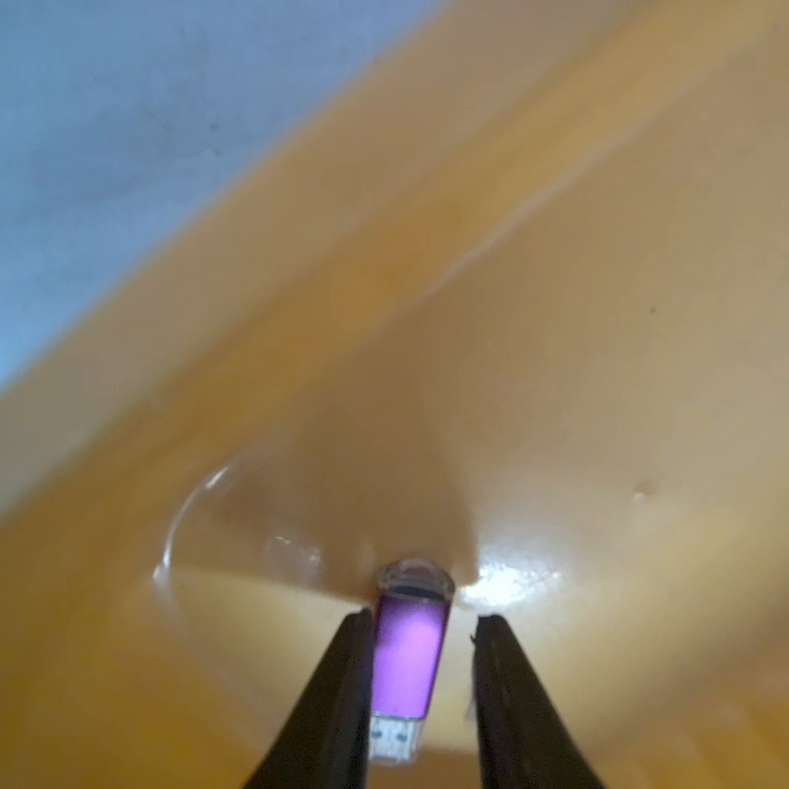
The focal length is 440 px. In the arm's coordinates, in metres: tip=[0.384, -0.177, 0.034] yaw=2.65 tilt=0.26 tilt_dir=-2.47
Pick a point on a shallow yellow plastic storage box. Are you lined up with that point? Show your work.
Shallow yellow plastic storage box: pixel (697, 342)
Going straight down, the gripper lands at: (431, 626)
Gap right in the picture ~ 0.059 m
Gap up in the picture ~ 0.058 m
Picture right, in the arm's axes = (cos(yaw), sin(yaw)) = (cos(2.65), sin(2.65)) = (-0.882, 0.472)
Picture up, in the arm's axes = (-sin(yaw), cos(yaw)) = (-0.472, -0.882)
Move = gap right * picture right + gap up * picture up = 0.059 * (-0.882, 0.472) + 0.058 * (-0.472, -0.882) = (-0.079, -0.023) m
New position = tip + move = (0.384, -0.177) + (-0.079, -0.023) = (0.305, -0.200) m
Distance to move = sqrt((-0.079)**2 + (-0.023)**2) = 0.082 m
Lined up (within 0.02 m)? 0.082 >= 0.02, so no
